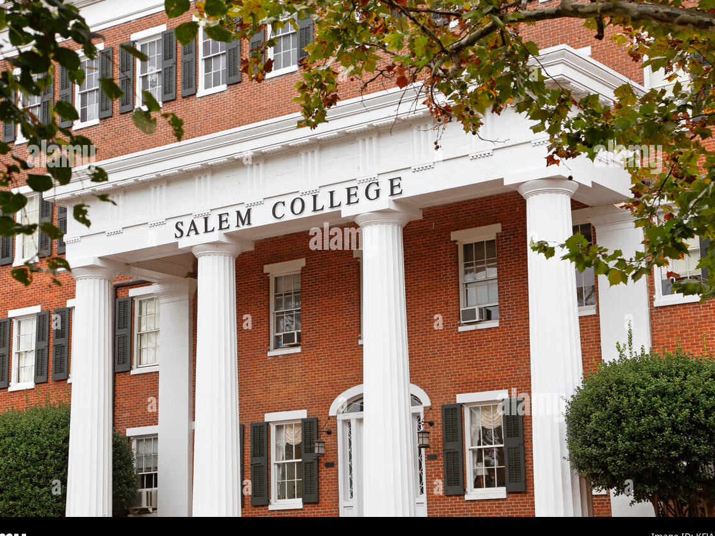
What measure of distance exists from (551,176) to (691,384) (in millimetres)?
4661

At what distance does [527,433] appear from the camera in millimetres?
23309

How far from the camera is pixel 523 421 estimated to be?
23292mm

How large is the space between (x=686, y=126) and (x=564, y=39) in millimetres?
10975

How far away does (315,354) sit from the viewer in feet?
87.9

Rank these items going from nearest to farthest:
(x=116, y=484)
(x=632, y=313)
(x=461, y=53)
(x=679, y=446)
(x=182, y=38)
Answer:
(x=182, y=38) → (x=461, y=53) → (x=679, y=446) → (x=632, y=313) → (x=116, y=484)

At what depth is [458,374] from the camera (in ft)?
80.5

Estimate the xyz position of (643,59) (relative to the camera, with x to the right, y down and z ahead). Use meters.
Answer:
(6.08, -4.44, 23.35)

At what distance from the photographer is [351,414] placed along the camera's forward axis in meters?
25.9

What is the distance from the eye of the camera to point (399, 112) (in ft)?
74.2

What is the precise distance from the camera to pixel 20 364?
105 ft

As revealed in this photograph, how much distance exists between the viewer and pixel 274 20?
39.9 feet

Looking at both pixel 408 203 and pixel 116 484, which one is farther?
pixel 116 484

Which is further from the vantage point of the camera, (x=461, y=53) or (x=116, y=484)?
(x=116, y=484)

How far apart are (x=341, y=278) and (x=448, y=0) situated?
15.2 meters

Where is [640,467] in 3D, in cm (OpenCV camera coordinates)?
(476, 337, 1848)

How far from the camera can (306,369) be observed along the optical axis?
1057 inches

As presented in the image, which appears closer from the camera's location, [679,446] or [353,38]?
[353,38]

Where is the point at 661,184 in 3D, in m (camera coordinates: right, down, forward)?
(3.68, -1.02, 13.27)

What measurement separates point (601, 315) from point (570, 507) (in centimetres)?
490

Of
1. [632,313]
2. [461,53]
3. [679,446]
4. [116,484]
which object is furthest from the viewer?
[116,484]

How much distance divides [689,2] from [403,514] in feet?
38.4

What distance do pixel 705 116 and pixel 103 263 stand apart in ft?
56.2
